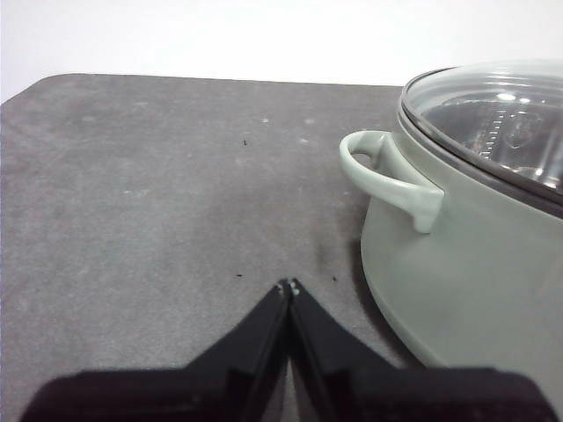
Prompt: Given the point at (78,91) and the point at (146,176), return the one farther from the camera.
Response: The point at (78,91)

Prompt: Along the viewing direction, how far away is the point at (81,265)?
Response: About 30.7 cm

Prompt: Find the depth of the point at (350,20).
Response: About 70.6 cm

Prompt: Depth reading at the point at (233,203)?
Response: About 39.0 cm

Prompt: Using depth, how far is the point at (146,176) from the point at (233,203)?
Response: About 10.7 cm

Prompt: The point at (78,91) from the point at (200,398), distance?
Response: About 69.7 cm

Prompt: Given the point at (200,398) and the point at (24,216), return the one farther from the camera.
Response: The point at (24,216)

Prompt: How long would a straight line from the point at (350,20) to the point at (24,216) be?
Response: About 59.9 cm

